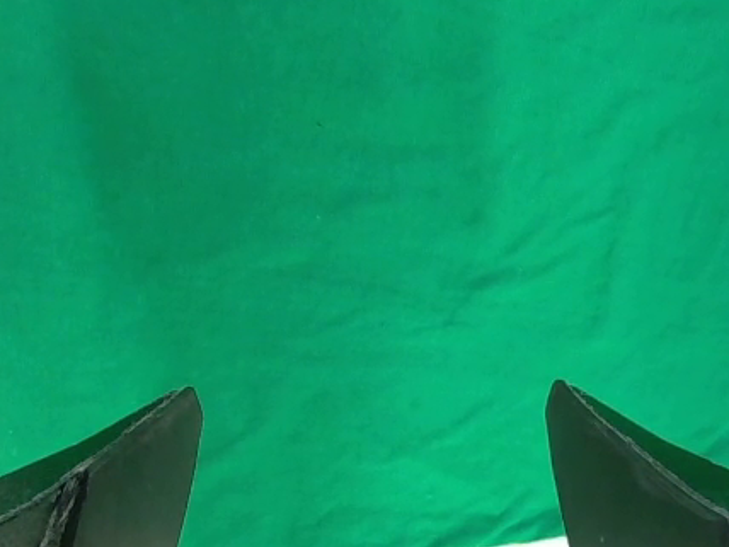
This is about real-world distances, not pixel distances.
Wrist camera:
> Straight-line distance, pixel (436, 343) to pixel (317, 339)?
52 mm
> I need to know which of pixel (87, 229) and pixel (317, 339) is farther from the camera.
pixel (317, 339)
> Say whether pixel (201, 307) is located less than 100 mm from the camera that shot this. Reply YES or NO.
NO
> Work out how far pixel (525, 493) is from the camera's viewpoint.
317 mm
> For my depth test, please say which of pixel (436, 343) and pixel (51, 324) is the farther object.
pixel (436, 343)
